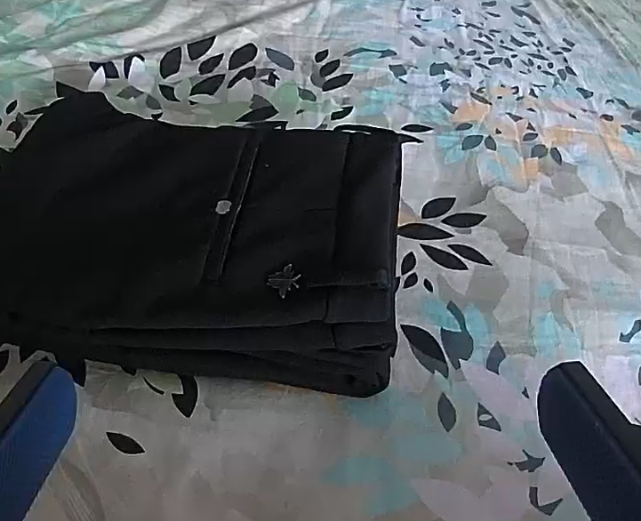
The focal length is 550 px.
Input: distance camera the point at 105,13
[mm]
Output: 620 mm
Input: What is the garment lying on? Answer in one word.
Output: Sheet
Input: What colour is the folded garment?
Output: The folded garment is black.
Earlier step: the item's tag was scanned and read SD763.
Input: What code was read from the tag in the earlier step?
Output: SD763
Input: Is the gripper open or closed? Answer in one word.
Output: Open
